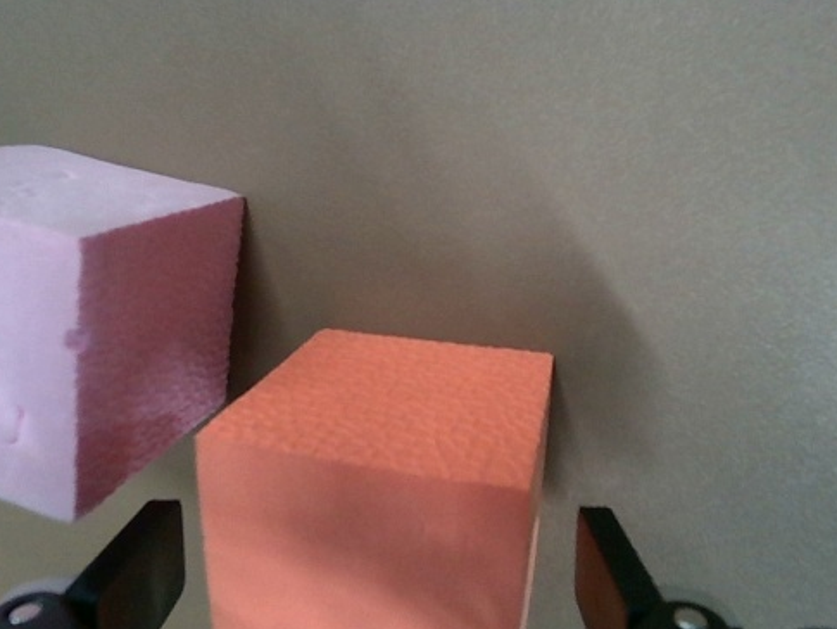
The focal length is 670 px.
**Which would a vertical shutter slit moving right-to-left across the frame expose last, the pink cube at column 38, row 334 or the orange block at column 377, row 531?**
The pink cube.

**After rotating the frame by 180°, which direction from the pink cube at column 38, row 334, left or right, would you look to find the orange block at column 377, row 531?**
Left.

